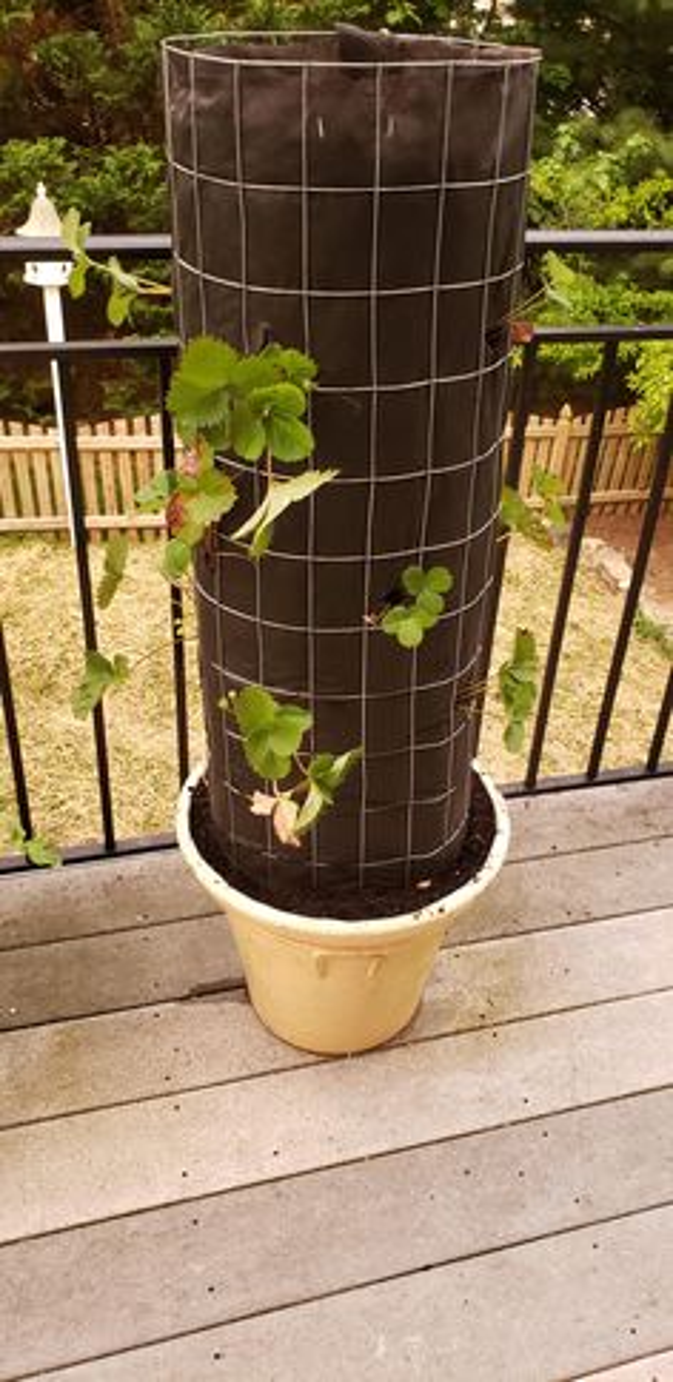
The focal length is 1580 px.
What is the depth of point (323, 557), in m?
1.711
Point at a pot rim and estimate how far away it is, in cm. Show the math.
Pixel: (340, 924)
Opposite edges: (192, 870), (491, 881)
Size in pixels = sqrt((491 - 192)^2 + (881 - 870)^2) = 299 px
Actual size ≈ 37.1 cm
Distance from the camera = focal length * actual size / size in pixels = 1580 * 37.1 / 299 = 196.0 cm
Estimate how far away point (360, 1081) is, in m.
2.110
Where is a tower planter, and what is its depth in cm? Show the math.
Pixel: (406, 431)
Opposite edges: (346, 1047), (355, 38)
Size in pixels = sqrt((355 - 346)^2 + (1047 - 38)^2) = 1009 px
Actual size ≈ 107.4 cm
Distance from the camera = focal length * actual size / size in pixels = 1580 * 107.4 / 1009 = 168.2 cm
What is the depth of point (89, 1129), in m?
2.024
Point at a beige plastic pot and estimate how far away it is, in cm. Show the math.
Pixel: (337, 953)
Opposite edges: (240, 953), (437, 950)
Size in pixels = sqrt((437 - 240)^2 + (953 - 950)^2) = 197 px
Actual size ≈ 25.3 cm
Distance from the camera = focal length * actual size / size in pixels = 1580 * 25.3 / 197 = 202.9 cm
